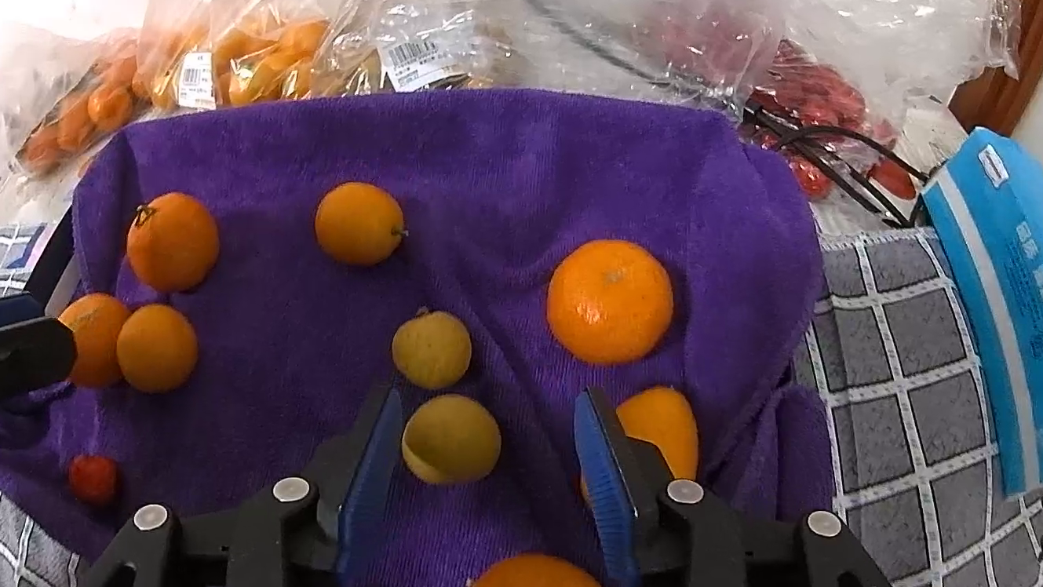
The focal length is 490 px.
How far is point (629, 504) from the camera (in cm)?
7.3
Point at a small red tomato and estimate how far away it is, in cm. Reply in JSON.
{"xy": [92, 476], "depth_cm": 12.0}
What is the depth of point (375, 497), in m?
0.08
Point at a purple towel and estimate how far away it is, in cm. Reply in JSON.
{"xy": [502, 182], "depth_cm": 19.1}
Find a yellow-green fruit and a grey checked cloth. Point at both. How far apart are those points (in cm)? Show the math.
Yellow-green fruit: pixel (432, 345), depth ≈ 14.5 cm
Grey checked cloth: pixel (881, 363), depth ≈ 14.2 cm
Gap in the image plane ≈ 17.3 cm
Depth gap = 14.5 - 14.2 = 0.3 cm
Straight-line distance = √(gap in the image plane² + depth gap²) = √(17.3² + 0.3²) = 17.3 cm
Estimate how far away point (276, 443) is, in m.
0.15
